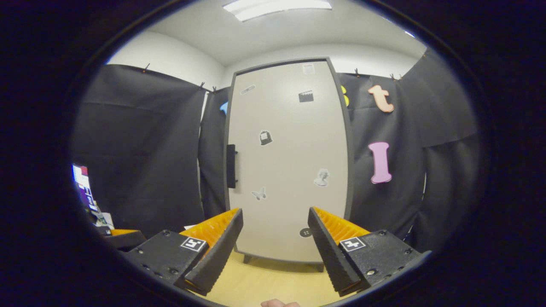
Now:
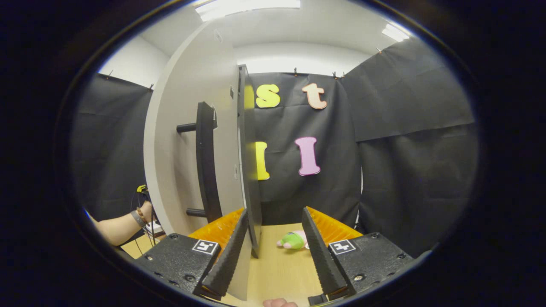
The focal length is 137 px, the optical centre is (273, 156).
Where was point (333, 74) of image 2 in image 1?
[391, 76]
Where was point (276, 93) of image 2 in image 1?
[344, 94]
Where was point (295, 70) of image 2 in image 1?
[356, 70]
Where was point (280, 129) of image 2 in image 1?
[352, 133]
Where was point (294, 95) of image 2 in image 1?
[362, 97]
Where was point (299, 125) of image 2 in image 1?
[370, 129]
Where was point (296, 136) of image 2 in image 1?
[369, 141]
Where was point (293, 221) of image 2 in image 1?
hidden
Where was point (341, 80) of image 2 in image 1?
[400, 82]
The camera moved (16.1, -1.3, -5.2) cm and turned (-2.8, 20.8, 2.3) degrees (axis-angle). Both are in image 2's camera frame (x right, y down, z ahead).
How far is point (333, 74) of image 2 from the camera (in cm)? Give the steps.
Match in image 1: (391, 76)
Lens distortion: too large to triangulate
Depth ≈ 96.8 cm
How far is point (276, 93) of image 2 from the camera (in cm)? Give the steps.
Match in image 1: (344, 94)
Lens distortion: too large to triangulate
Depth ≈ 97.7 cm
